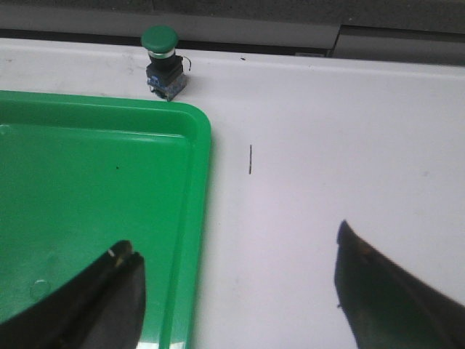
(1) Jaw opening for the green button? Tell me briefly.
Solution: 3.7 centimetres or so.
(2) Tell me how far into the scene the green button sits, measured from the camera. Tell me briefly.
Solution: It's roughly 36.6 centimetres from the lens.
